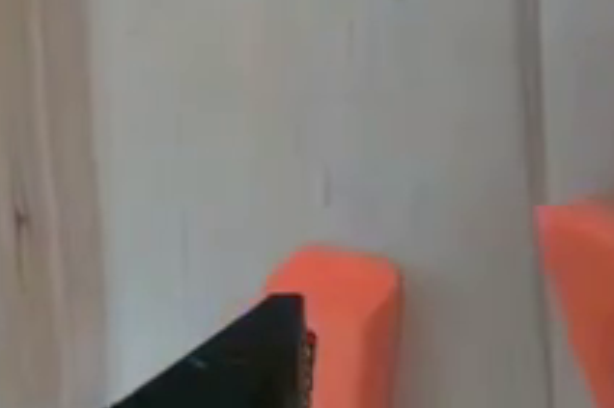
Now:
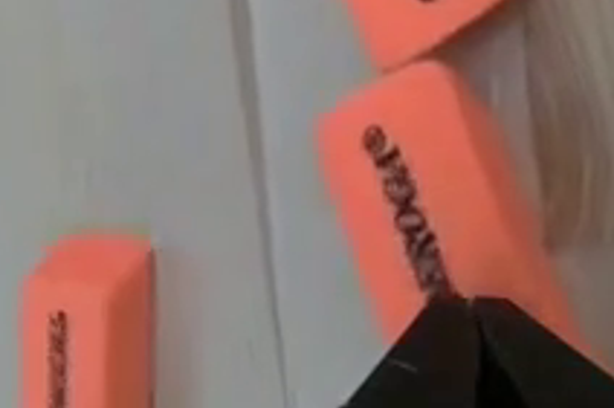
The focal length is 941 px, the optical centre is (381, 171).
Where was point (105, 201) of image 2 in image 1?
[345, 217]
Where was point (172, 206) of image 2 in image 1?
[428, 233]
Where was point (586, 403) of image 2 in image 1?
on the gripper
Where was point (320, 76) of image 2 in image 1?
out of view
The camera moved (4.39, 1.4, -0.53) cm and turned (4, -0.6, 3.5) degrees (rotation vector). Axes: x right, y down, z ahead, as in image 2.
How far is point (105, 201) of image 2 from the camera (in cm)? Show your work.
Match in image 1: (345, 217)
Lens distortion: small
Corrected for the turn = (345, 217) rotated by (-4, 0.6, -3.5) degrees = (360, 285)
Disparity in x = 360 - 105 = 255 px
Pixels from centre = 360 - 381 = -21 px
Depth = (focal length * move right - pixels from centre * move ahead) / disparity = (941 * 4.39 - (-21) * (-0.53)) / 255 = (4130.99 - 11.13) / 255 = 4119.86 / 255 = 16.2 cm
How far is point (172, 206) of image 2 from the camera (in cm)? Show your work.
Match in image 1: (428, 233)
Lens distortion: small
Corrected for the turn = (428, 233) rotated by (-4, 0.6, -3.5) degrees = (444, 296)
Disparity in x = 444 - 172 = 272 px
Pixels from centre = 444 - 381 = 63 px
Depth = (focal length * move right - pixels from centre * move ahead) / disparity = (941 * 4.39 - 63 * (-0.53)) / 272 = (4130.99 - (-33.39)) / 272 = 4164.38 / 272 = 15.3 cm
